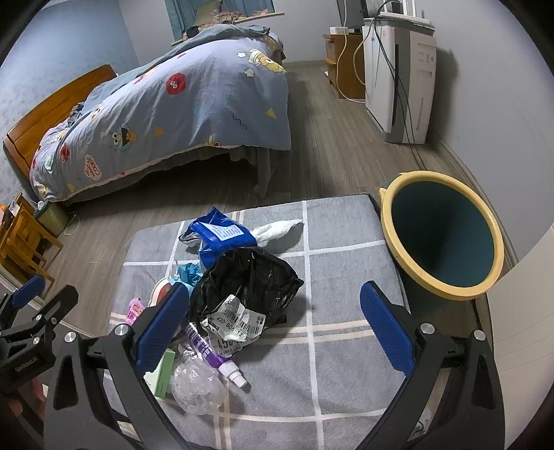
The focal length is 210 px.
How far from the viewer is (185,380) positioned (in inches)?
7.18

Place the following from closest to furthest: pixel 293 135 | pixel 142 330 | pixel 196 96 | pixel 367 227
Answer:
1. pixel 142 330
2. pixel 367 227
3. pixel 196 96
4. pixel 293 135

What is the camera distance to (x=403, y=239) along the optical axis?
1.497 feet

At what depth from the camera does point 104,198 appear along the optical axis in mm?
1055

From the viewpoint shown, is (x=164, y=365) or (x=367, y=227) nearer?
(x=164, y=365)

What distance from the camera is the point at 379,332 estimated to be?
8.2cm

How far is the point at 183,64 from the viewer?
1.630 ft

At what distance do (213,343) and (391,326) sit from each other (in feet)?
0.705

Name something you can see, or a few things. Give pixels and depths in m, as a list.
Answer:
- blue foil pack [222,239]: 0.274 m
- yellow-rimmed teal bin [443,235]: 0.390 m
- black bag [246,277]: 0.240 m
- white tissue [277,230]: 0.329 m
- purple bottle [204,346]: 0.233 m

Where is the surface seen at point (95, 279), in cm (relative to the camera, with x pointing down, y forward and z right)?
(23.1, 66.3, -78.0)

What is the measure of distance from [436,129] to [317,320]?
105.7cm

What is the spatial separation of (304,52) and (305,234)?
312.3 cm

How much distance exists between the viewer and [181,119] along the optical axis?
591 millimetres

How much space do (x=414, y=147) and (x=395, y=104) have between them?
242 millimetres

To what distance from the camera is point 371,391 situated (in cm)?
18.0

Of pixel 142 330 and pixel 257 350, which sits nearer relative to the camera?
pixel 142 330

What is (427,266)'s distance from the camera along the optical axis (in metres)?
0.455

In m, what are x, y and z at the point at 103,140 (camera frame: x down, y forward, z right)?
(-0.378, 0.651, -0.750)
